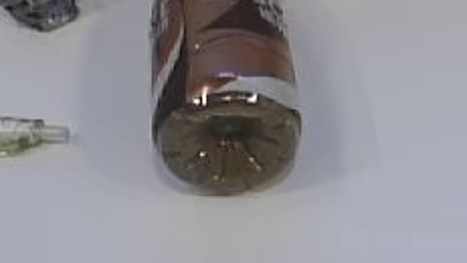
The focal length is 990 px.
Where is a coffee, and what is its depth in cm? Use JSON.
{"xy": [221, 45], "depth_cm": 37.8}
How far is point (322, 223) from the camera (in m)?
0.401
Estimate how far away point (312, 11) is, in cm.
47.8
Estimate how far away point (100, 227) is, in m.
0.395
